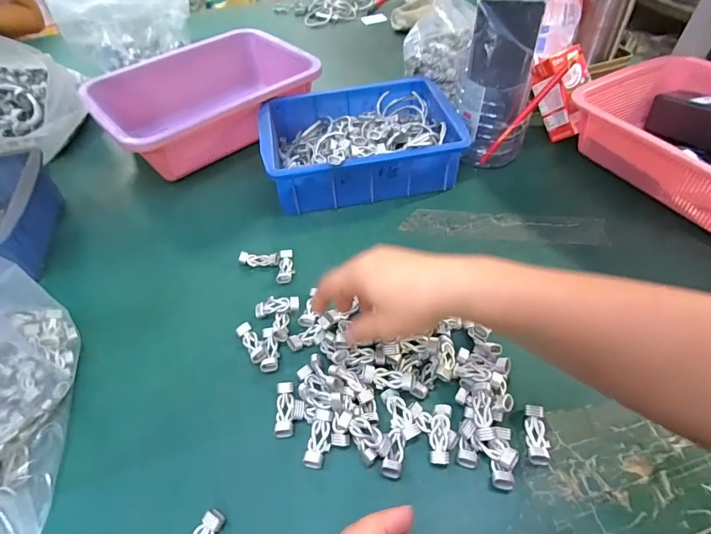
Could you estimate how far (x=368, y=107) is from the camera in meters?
0.577

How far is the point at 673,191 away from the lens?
1.465ft

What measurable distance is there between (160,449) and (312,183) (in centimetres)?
30.4

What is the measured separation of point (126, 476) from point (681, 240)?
1.919 ft

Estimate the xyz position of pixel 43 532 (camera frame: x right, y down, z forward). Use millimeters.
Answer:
(-228, 194, 298)

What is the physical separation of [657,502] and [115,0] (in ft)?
3.190

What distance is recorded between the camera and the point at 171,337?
40.4 cm

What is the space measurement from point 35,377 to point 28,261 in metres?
0.161

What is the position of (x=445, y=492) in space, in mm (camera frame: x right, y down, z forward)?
(67, 167, 303)

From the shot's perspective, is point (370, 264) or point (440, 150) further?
point (440, 150)

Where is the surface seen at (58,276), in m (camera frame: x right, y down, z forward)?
(-0.331, 0.011, 0.451)

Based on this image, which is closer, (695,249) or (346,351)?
(346,351)

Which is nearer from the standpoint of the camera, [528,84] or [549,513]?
[549,513]

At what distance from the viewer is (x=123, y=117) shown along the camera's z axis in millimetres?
625

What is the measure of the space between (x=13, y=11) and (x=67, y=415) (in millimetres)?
1054

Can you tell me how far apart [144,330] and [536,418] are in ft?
1.224

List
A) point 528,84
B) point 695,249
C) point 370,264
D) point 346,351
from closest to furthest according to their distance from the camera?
1. point 370,264
2. point 346,351
3. point 695,249
4. point 528,84

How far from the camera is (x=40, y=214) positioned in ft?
1.592

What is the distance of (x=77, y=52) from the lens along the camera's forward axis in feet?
2.360

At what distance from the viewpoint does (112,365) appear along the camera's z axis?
1.257 feet

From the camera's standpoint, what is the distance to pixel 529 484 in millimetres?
305

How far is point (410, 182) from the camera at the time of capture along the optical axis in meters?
0.499

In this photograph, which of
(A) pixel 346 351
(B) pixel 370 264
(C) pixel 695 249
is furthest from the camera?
(C) pixel 695 249
